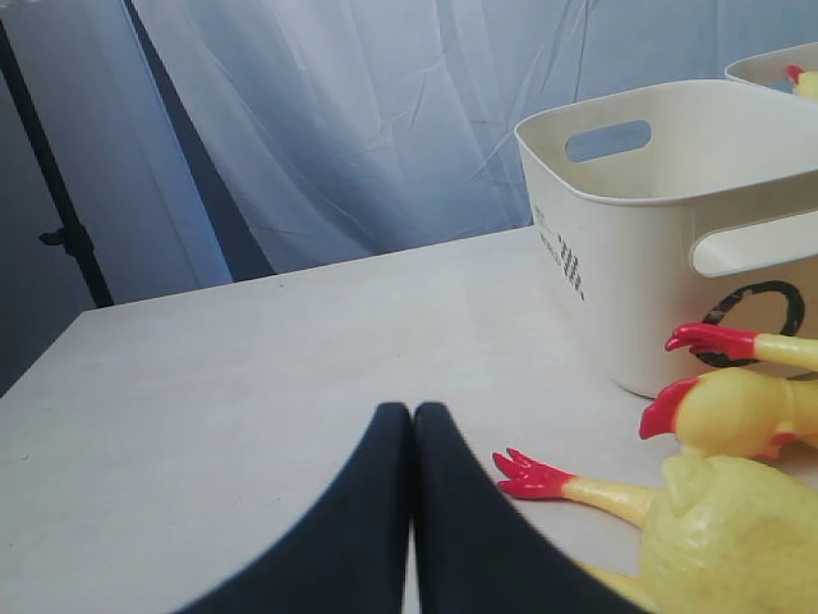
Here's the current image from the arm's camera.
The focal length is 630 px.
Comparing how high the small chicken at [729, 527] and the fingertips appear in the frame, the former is lower.
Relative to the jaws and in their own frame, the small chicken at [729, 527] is 0.119 m right, 0.099 m down and 0.089 m forward.
